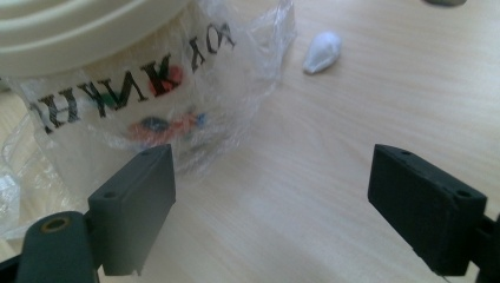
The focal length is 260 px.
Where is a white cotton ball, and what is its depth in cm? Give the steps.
Location: (323, 52)
Edges: (313, 73), (333, 33)
Size in pixels = sqrt((333 - 313)^2 + (73 - 33)^2) = 45 px
True size: about 4.4 cm
Depth = focal length * true size / size in pixels = 260 * 4.4 / 45 = 25.4 cm
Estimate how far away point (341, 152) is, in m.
0.21
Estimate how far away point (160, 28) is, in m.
0.12
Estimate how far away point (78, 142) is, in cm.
13.4
